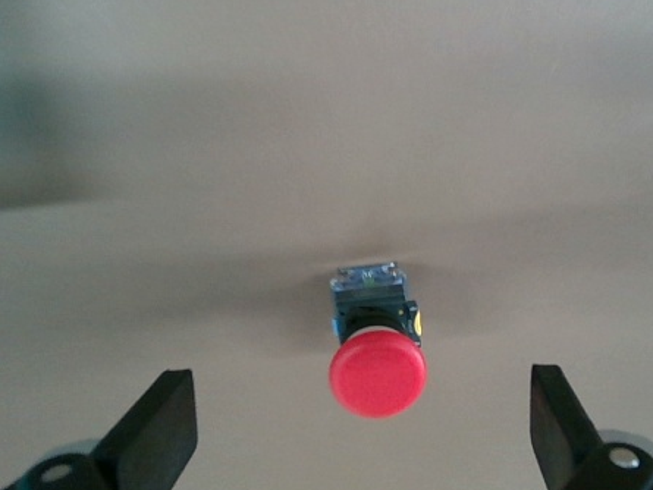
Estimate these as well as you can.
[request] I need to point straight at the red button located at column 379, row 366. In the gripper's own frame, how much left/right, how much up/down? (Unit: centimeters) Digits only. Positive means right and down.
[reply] [0.1, 2.1]
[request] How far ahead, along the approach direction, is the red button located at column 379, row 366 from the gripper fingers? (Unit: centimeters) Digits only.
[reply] 5.7
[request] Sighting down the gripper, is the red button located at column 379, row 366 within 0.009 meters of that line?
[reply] No
